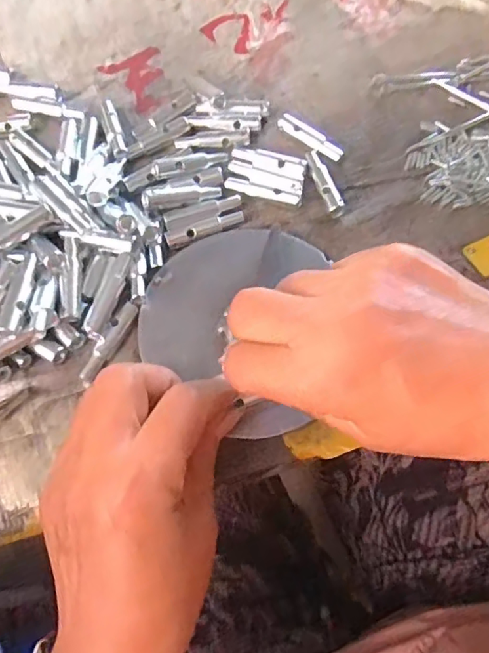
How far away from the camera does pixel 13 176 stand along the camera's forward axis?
1.159ft

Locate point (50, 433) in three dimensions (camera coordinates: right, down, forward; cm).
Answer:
(-10.8, 5.9, 29.2)

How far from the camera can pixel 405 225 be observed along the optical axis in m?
0.335

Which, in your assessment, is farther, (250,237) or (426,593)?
(426,593)

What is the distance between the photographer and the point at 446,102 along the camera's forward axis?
0.375m

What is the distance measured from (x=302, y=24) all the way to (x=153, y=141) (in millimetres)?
155

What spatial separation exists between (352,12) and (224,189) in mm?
193

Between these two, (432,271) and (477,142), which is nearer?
(432,271)

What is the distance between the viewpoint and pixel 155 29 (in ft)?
1.351

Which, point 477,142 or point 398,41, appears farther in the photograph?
point 398,41

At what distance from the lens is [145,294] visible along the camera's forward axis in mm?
313

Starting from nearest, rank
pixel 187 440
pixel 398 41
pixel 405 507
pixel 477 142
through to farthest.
pixel 187 440
pixel 477 142
pixel 398 41
pixel 405 507

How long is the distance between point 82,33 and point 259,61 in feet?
0.450

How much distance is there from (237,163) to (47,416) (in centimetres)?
19.9

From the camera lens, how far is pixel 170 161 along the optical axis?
34.8 cm

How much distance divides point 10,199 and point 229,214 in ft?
0.443

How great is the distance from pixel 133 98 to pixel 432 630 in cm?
42.0

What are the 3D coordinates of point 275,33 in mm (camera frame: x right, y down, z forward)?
(24, -221, 406)

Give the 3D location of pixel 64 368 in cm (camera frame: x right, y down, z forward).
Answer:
(-10.5, 2.5, 30.7)

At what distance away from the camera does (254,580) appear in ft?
1.346

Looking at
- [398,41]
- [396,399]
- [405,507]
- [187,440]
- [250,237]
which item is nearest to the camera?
[396,399]

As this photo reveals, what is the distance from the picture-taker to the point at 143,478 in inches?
8.36

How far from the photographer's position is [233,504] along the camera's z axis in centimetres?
43.8
